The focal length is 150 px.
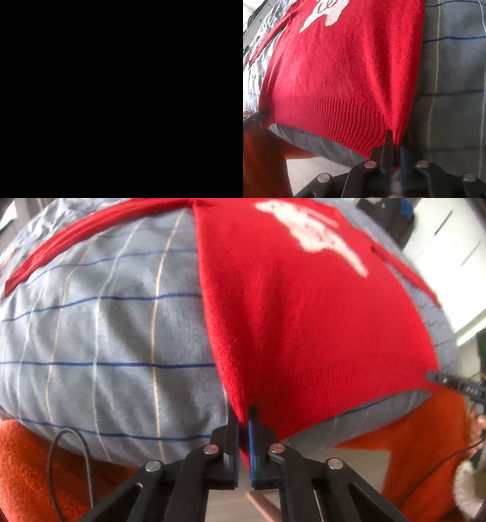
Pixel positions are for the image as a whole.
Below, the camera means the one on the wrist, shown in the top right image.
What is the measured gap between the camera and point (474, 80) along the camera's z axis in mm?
99

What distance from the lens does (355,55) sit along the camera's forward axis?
0.165 meters

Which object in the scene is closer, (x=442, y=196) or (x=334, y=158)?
(x=442, y=196)

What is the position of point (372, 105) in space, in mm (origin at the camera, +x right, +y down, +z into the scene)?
(8, 6, 143)

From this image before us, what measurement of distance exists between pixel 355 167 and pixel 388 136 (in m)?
0.040

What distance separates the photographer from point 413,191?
2.47 inches

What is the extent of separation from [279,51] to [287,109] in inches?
6.66

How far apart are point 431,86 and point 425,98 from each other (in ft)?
0.039

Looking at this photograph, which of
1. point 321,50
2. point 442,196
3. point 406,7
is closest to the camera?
point 442,196

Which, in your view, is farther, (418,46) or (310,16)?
(310,16)

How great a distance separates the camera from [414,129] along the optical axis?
0.408 ft

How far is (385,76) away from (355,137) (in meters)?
0.068

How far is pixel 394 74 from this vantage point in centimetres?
13.2

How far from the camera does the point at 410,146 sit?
0.097 metres

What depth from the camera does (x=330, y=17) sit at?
22.3 cm

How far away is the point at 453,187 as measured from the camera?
56 millimetres

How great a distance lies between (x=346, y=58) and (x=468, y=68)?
0.129m

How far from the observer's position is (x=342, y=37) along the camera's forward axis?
0.184 metres

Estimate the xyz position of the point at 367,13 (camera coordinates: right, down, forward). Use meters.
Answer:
(-0.001, -0.111, 0.177)

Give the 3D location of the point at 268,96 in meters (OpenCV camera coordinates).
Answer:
(-0.213, -0.004, 0.280)

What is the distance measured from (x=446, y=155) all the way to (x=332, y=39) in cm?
19.6

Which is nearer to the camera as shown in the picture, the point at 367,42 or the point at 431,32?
the point at 431,32

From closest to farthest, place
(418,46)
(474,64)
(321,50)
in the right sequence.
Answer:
(474,64) → (418,46) → (321,50)
